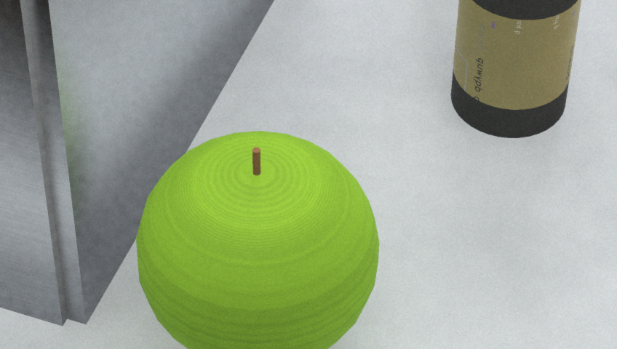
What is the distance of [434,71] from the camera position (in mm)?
738

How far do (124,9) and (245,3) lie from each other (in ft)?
0.43

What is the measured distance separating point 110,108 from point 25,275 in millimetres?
66

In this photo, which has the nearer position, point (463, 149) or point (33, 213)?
point (33, 213)

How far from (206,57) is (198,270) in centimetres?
13.3

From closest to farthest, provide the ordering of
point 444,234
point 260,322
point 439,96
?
1. point 260,322
2. point 444,234
3. point 439,96

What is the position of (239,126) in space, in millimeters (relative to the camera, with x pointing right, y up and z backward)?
(-26, 18, -715)

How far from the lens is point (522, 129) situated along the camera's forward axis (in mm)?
710

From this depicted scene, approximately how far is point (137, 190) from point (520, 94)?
14.5 centimetres

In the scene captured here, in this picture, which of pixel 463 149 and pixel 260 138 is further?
pixel 463 149

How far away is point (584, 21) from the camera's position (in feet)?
2.49

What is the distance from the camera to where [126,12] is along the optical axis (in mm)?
606

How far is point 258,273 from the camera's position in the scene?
0.58 metres

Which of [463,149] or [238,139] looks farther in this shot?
[463,149]

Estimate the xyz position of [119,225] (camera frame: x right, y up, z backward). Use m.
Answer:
(-0.065, -0.018, -0.655)

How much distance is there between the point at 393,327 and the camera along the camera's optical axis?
649 millimetres

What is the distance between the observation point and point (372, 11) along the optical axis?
76.2cm

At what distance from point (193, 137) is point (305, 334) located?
135 mm

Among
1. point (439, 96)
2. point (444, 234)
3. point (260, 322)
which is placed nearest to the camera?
point (260, 322)

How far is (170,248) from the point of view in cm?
59.4

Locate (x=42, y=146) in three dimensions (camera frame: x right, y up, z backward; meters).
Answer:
(-0.082, 0.009, -0.587)

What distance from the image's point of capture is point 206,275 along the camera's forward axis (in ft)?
1.93

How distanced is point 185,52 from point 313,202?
0.349 feet
